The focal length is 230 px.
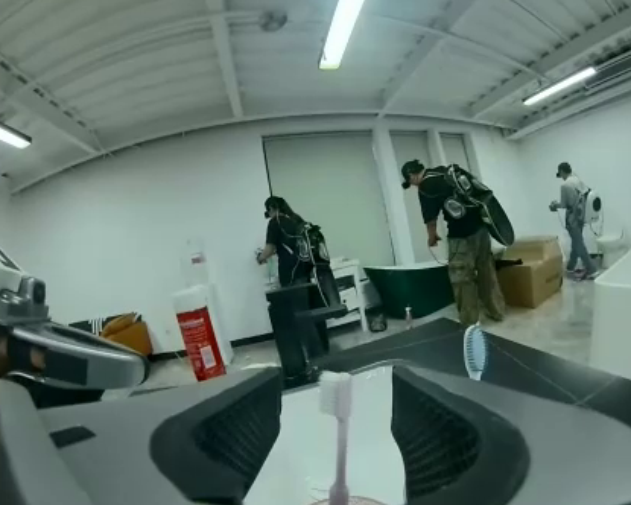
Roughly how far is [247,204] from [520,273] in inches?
123.91

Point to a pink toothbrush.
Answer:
(335, 485)

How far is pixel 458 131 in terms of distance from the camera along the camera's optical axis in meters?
3.25

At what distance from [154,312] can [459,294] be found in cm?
329.0

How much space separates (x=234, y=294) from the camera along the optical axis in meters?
2.65

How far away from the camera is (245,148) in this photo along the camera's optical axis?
2.72m

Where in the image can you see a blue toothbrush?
(473, 349)

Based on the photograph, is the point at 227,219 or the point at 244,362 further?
the point at 227,219

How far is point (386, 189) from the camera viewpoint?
303.2 cm

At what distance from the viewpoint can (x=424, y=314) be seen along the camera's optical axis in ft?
7.75

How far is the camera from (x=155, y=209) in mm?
2508

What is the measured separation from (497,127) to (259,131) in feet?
14.43

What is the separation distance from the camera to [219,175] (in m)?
2.66

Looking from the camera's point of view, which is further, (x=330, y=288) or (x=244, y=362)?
(x=244, y=362)

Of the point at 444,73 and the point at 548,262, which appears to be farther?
the point at 444,73

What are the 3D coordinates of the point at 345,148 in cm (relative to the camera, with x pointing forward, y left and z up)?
(307.5, -41.2, 147.9)

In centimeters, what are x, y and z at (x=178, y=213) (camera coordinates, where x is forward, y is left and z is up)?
(256.1, 164.0, 46.1)

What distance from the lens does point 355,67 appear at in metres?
2.15

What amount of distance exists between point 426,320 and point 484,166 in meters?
3.03
